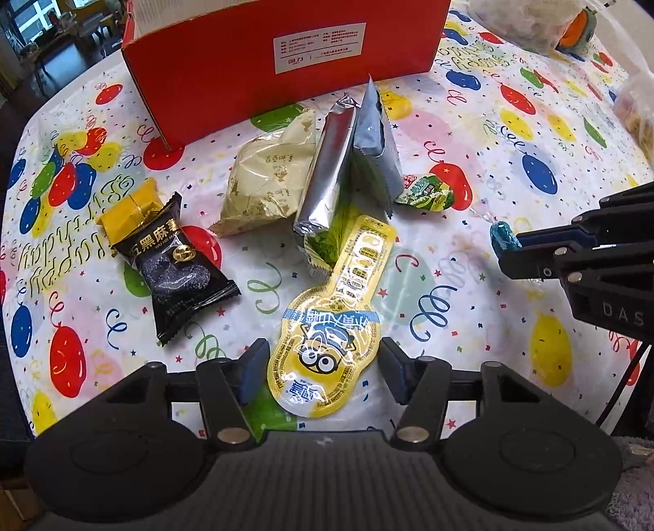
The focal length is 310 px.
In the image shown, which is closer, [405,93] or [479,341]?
[479,341]

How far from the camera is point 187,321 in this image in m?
0.17

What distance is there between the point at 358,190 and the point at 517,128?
205 millimetres

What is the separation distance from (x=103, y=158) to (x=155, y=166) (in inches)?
2.97

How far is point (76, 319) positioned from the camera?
167mm

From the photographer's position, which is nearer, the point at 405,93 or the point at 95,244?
the point at 95,244

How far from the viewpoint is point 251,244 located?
0.19 meters

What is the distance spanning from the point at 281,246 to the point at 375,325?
0.246ft

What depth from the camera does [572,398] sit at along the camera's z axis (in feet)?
0.50

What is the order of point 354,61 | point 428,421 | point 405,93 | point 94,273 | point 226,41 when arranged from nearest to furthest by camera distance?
point 428,421 < point 226,41 < point 94,273 < point 354,61 < point 405,93

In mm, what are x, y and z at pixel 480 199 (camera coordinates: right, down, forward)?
(120, -55, 207)

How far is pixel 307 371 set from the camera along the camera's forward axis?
5.99 inches

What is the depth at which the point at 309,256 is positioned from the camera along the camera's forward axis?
0.512 feet

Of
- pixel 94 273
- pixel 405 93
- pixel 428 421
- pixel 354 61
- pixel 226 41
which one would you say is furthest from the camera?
pixel 405 93

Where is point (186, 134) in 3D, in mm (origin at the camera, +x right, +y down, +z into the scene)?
(-112, -112, 214)

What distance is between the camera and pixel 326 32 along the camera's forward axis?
183 mm

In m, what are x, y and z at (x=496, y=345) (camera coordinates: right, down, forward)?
(0.109, 0.047, 0.167)

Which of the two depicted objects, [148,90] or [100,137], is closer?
[148,90]

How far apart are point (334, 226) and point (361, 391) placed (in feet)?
0.29

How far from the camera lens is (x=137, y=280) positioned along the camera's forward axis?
0.587 feet

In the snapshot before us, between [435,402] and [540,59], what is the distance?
0.59 m

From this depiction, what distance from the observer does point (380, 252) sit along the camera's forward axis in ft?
0.59

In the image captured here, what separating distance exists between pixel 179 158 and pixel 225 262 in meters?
0.11
